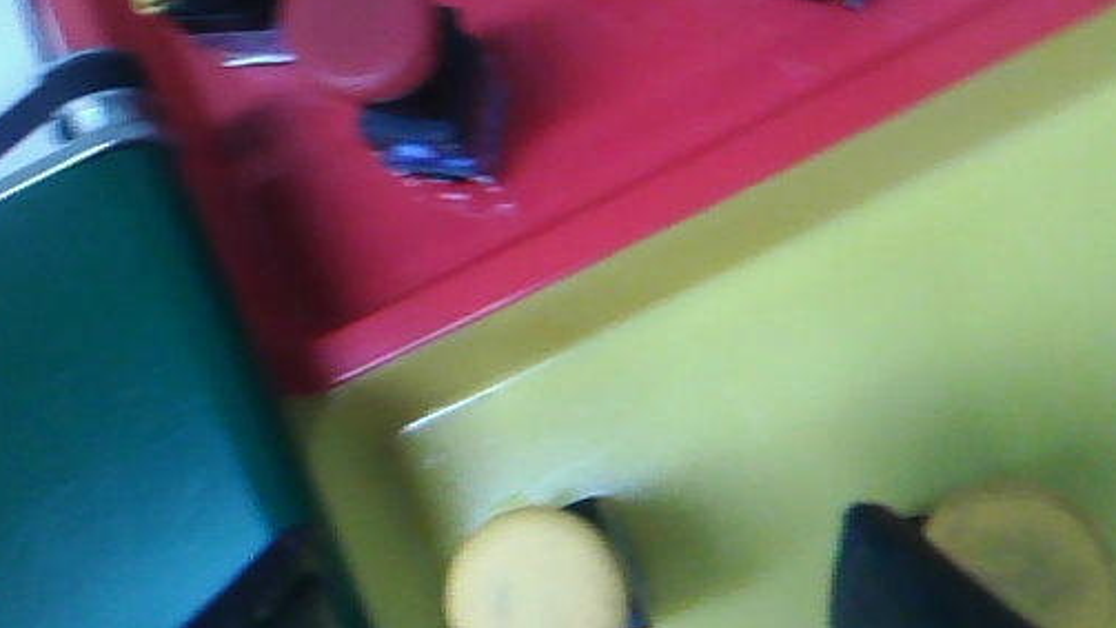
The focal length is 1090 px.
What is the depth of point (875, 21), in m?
0.312
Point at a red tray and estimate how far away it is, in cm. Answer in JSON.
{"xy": [671, 89], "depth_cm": 31.9}
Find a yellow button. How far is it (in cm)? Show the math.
Pixel: (538, 593)
Edge pixels: (447, 598), (626, 598)
Apparent size = 626 − 447 = 179 px
Physical size ≈ 3.8 cm
Depth = focal length × physical size ÷ apparent size = 1090 × 3.8 ÷ 179 = 23.1 cm
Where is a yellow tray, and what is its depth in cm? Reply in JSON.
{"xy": [1030, 278], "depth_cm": 29.6}
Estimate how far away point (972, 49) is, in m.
0.277
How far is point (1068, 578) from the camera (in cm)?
21.3
